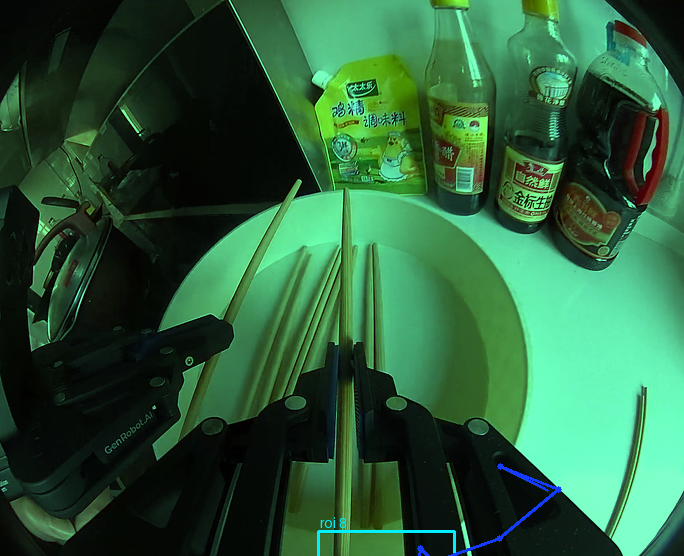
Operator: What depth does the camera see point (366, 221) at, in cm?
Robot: 22.8
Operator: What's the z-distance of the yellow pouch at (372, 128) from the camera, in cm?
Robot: 26.3
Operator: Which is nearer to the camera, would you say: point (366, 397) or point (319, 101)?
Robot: point (366, 397)
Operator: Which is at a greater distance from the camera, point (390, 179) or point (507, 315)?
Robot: point (390, 179)
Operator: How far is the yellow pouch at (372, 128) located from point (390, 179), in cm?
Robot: 6.7
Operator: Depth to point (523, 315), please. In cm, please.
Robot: 12.3
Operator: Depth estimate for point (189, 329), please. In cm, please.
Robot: 12.9
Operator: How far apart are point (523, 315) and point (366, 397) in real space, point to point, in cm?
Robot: 10.4
